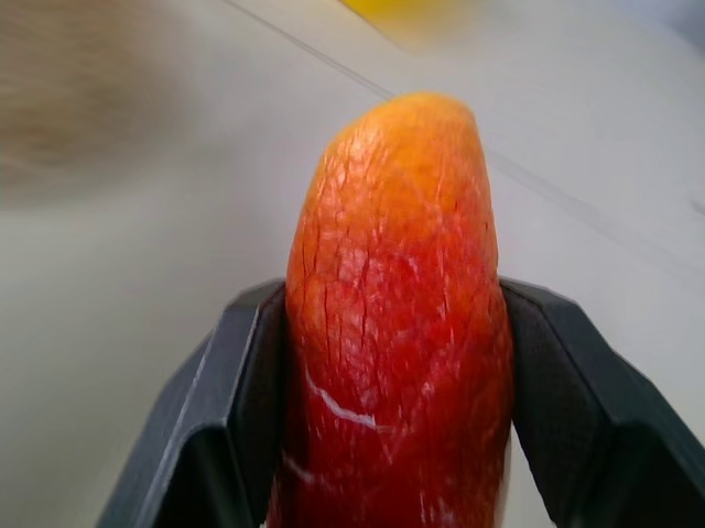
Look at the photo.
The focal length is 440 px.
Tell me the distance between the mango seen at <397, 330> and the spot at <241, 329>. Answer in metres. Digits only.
0.024

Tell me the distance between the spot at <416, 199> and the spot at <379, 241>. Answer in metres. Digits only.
0.011

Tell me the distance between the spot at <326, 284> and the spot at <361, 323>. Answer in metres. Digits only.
0.010

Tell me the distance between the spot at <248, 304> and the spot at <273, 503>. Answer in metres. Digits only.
0.033

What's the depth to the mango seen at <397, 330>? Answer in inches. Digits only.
2.7

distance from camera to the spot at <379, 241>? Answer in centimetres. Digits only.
7.4

